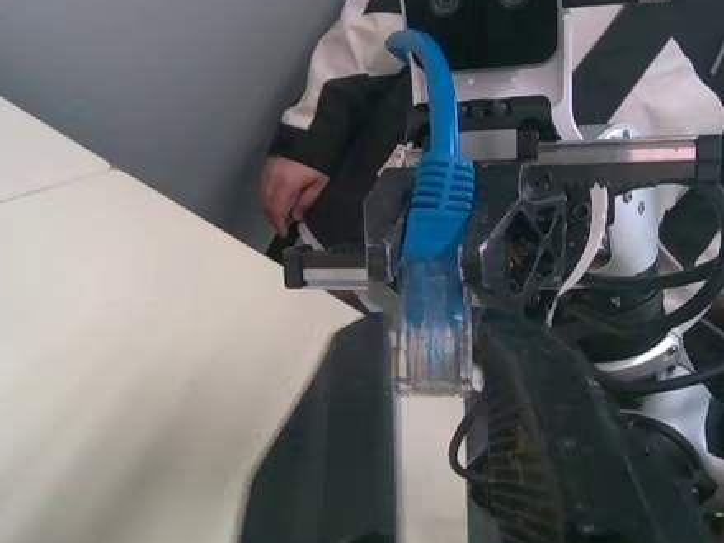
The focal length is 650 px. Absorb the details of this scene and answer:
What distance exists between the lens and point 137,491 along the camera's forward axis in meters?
0.312

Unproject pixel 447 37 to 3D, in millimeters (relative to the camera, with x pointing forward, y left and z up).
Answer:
(175, -23, 64)

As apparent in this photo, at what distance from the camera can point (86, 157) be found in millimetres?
584

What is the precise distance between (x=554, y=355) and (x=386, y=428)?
24 mm

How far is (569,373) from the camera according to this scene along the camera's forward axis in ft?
0.250

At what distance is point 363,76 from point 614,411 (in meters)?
0.738

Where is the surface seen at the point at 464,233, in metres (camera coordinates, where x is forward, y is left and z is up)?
(0.119, -0.019, 0.007)

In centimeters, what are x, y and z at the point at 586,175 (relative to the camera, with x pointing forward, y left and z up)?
(15.8, -5.5, 2.4)

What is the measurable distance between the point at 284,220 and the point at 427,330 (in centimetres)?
72.2

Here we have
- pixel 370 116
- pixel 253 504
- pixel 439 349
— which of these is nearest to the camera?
pixel 253 504

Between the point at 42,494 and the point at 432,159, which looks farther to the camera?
the point at 42,494

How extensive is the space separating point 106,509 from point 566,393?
0.278 meters

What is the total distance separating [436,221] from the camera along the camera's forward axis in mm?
119

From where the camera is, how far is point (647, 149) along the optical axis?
14.9cm

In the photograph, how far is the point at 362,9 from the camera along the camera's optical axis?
0.774m

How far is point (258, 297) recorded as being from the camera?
53.6 centimetres

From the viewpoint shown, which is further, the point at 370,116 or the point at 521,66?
the point at 370,116

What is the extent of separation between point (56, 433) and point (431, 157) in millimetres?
267

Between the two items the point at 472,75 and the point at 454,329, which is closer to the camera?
the point at 454,329

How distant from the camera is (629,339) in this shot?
32.7cm

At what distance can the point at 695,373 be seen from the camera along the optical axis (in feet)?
1.084

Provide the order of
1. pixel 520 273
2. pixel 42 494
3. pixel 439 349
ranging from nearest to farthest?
pixel 439 349
pixel 520 273
pixel 42 494

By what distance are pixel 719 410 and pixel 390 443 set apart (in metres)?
0.330
